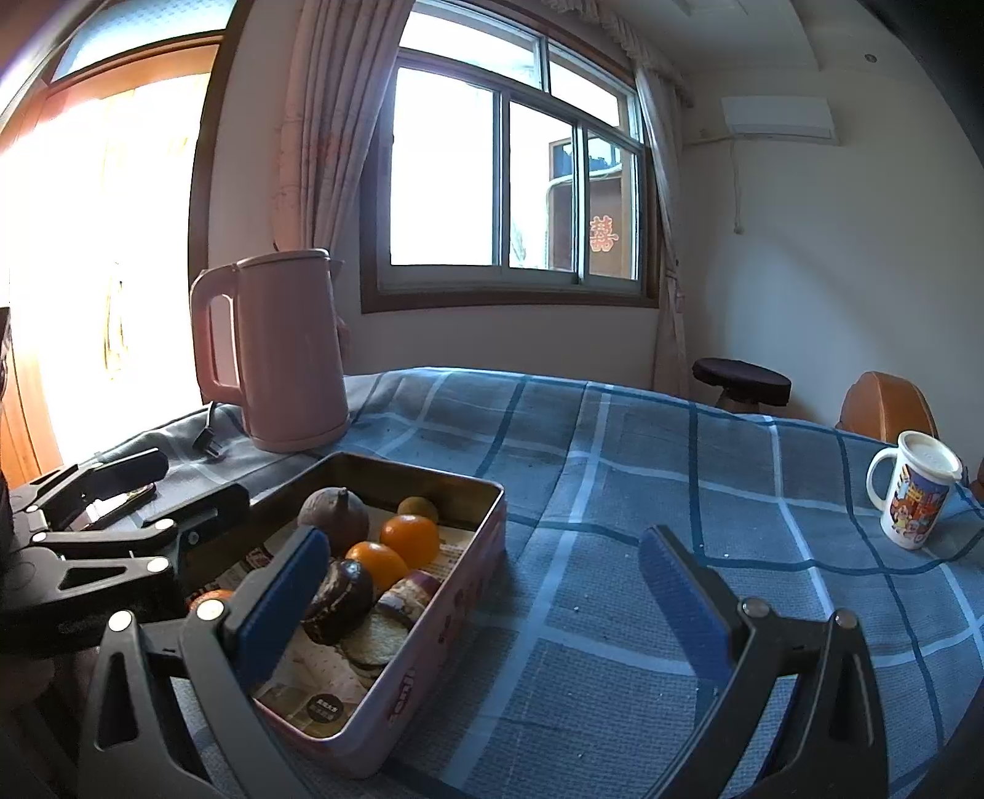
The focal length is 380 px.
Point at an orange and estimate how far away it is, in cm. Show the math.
Location: (408, 533)
Endpoints: (391, 518), (435, 557)
Apparent size = sqrt((435 - 391)^2 + (557 - 518)^2) = 59 px
Actual size ≈ 3.8 cm
Depth = focal length * actual size / apparent size = 380 * 3.8 / 59 = 24.5 cm
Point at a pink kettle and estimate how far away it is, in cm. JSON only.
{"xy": [288, 389], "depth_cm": 38.8}
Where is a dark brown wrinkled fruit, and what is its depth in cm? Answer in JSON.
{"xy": [343, 600], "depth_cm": 15.5}
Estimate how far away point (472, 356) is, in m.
1.456
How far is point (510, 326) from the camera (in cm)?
152.3
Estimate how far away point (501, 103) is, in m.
1.202
